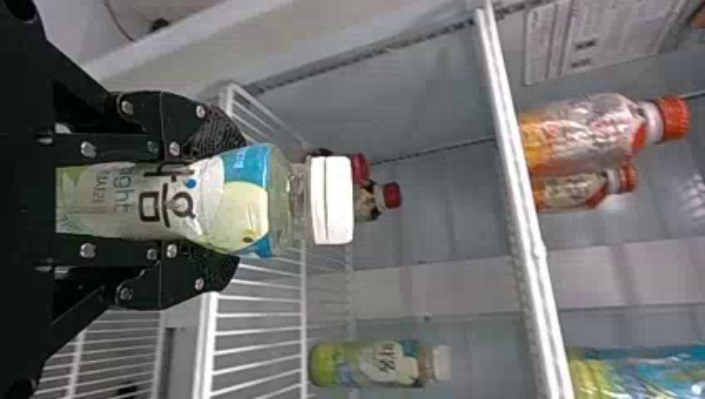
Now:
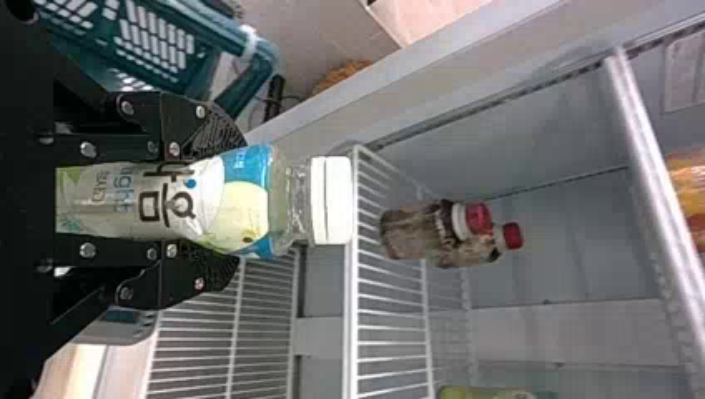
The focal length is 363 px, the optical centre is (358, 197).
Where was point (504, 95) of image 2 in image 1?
[386, 44]
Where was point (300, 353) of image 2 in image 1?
[173, 326]
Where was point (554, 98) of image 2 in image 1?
[433, 55]
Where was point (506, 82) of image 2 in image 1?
[388, 29]
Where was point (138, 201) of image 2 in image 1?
moved
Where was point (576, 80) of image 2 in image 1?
[452, 37]
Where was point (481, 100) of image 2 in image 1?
[364, 47]
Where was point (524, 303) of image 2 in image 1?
[401, 264]
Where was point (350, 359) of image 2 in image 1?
[207, 315]
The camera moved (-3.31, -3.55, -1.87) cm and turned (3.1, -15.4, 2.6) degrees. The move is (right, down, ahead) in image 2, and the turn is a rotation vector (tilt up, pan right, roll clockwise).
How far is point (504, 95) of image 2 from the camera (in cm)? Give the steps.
Match in image 1: (386, 44)
Lens distortion: small
With the camera's turn undone = (386, 44) rotated by (-3.1, 15.4, -2.6) degrees = (480, 55)
Disparity in y = 55 - 95 = -40 px
Pixels from centre = 55 - 197 = -142 px
Depth = (focal length * move down - pixels from centre * move ahead) / disparity = (363 * (-3.55) - (-142) * (-1.87)) / (-40) = (-1288.65 - 265.54) / (-40) = -1554.19 / (-40) = 38.9 cm
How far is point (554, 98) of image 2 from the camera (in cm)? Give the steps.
Match in image 1: (433, 55)
Lens distortion: small
With the camera's turn undone = (433, 55) rotated by (-3.1, 15.4, -2.6) degrees = (534, 59)
Disparity in y = 59 - 98 = -39 px
Pixels from centre = 59 - 197 = -138 px
Depth = (focal length * move down - pixels from centre * move ahead) / disparity = (363 * (-3.55) - (-138) * (-1.87)) / (-39) = (-1288.65 - 258.06) / (-39) = -1546.71 / (-39) = 39.7 cm
